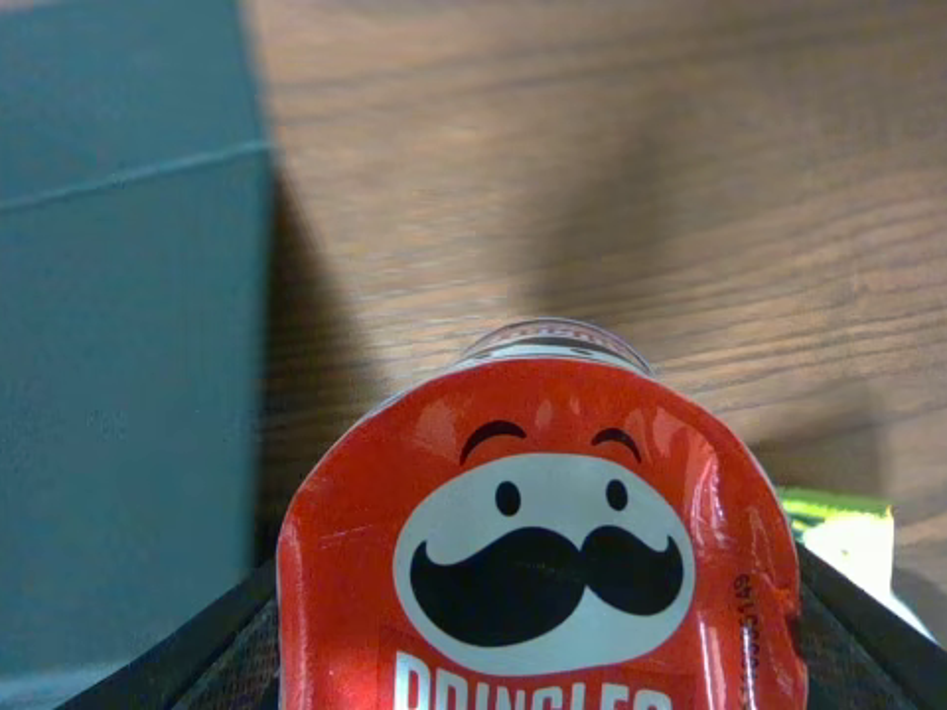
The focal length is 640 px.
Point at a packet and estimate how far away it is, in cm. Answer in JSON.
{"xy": [535, 555], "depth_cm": 7.0}
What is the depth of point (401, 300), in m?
0.247
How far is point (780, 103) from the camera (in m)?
0.228
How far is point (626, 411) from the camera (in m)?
0.073
